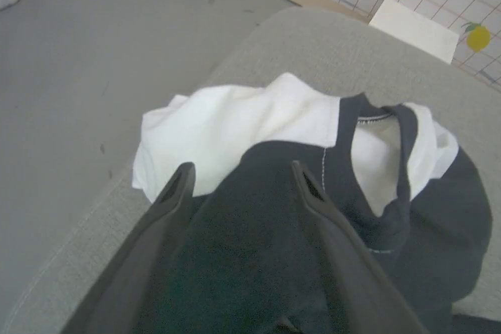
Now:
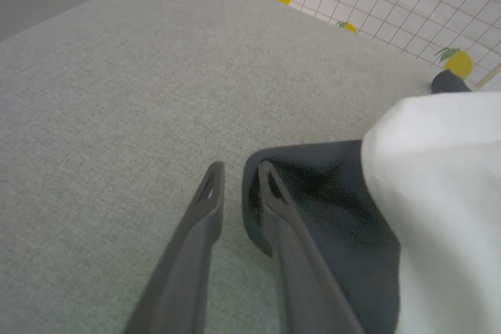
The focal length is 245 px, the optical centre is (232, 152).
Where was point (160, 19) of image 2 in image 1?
hidden
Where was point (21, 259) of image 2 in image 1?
out of view
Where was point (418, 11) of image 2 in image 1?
out of view
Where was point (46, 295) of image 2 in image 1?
out of view
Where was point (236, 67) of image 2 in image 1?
hidden
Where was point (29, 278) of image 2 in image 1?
out of view
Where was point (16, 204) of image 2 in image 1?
out of view
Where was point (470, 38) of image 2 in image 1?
out of view
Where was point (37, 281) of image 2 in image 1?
out of view
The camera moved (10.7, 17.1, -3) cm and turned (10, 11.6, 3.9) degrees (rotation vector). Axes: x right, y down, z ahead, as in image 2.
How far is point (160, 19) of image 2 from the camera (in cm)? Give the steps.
Same point in image 1: hidden, so can't triangulate
Estimated depth ~ 27.5 cm
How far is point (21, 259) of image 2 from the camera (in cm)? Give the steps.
Same point in image 1: out of view, so can't triangulate
Estimated depth ~ 12.5 cm
